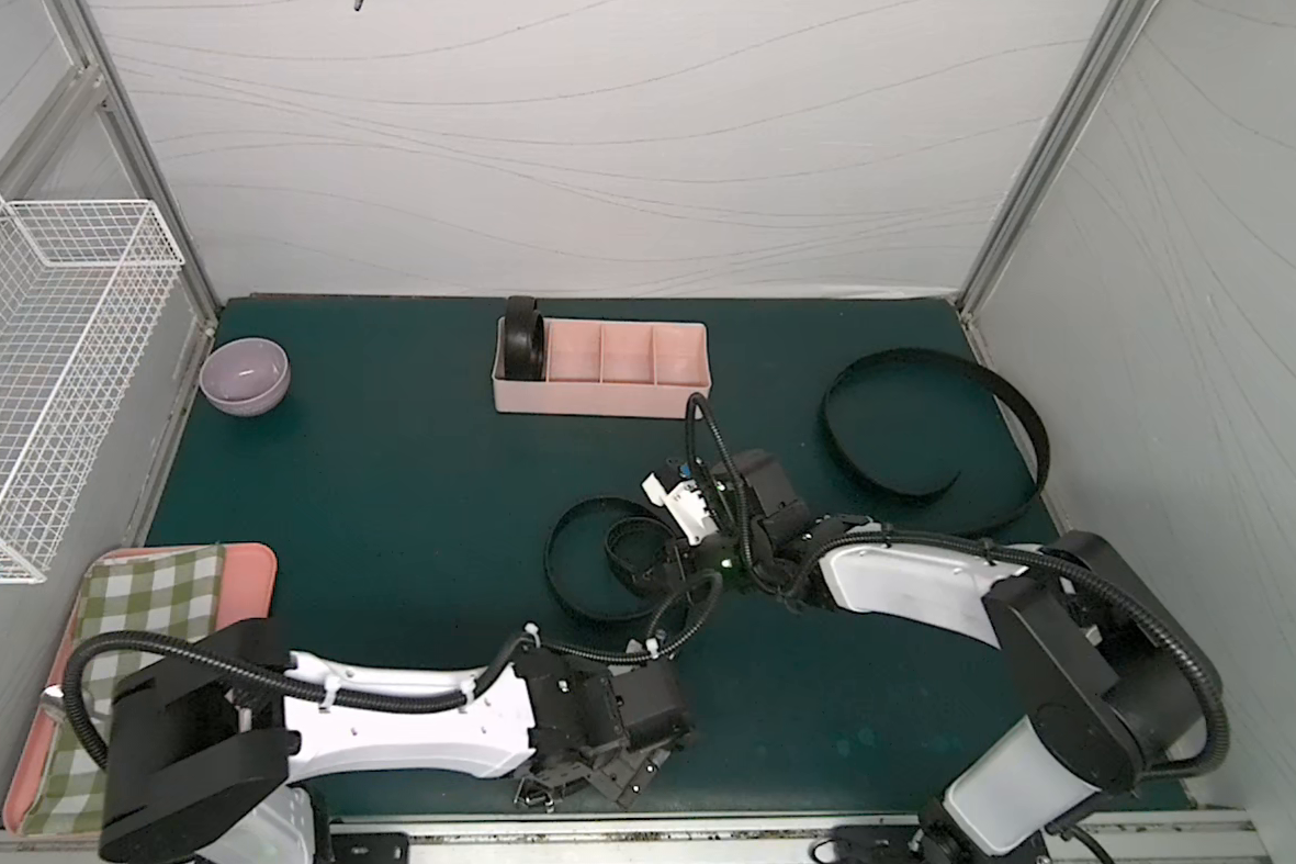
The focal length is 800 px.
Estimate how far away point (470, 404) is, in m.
1.100
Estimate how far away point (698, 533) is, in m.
0.832
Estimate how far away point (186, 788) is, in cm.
42.5
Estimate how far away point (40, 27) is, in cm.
88.2
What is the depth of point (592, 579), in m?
0.971
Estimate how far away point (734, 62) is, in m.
0.977
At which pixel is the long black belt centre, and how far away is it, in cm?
(523, 338), 102.9 cm
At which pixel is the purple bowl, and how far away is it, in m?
(244, 377), 1.099 m
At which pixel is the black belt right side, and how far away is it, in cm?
(1032, 423), 107.8 cm
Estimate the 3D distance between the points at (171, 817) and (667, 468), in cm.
55.3
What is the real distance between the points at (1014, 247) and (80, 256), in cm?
119.9
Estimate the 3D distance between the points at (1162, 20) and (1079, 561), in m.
0.743
